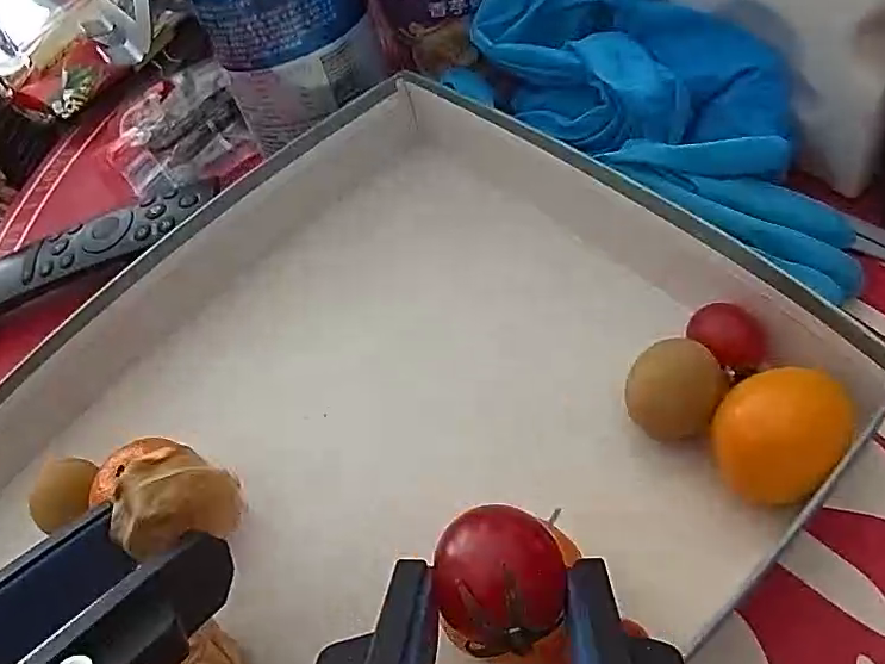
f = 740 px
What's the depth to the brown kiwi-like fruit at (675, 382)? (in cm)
18.1 centimeters
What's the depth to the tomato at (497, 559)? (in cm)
11.5 centimeters
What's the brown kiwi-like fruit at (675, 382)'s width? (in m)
0.024 meters
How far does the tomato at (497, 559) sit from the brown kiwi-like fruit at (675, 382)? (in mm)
85 millimeters
